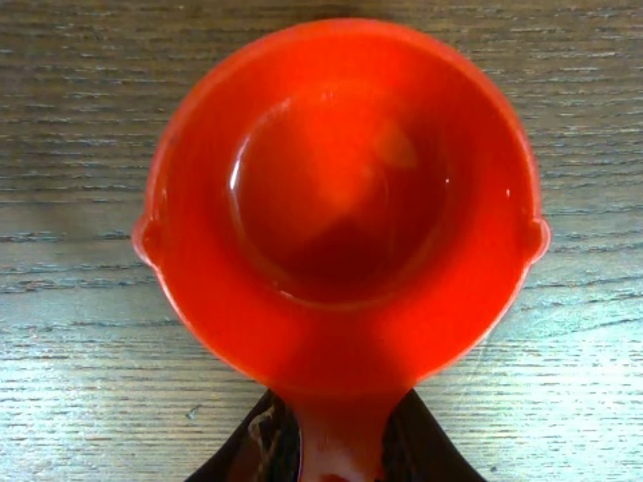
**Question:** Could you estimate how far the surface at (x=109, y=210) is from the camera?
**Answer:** Looks like 9.4 centimeters.

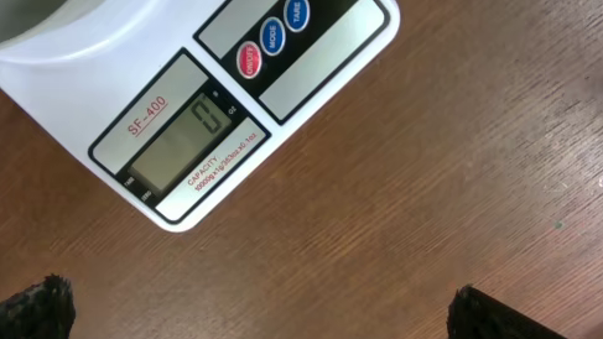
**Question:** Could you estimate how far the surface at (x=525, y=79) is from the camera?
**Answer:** Looks like 20.3 centimeters.

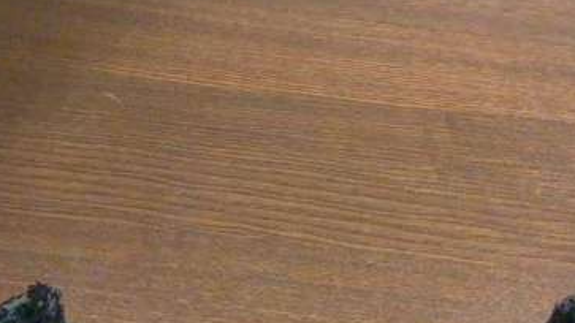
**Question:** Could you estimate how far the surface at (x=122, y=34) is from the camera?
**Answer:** Looks like 39.2 centimeters.

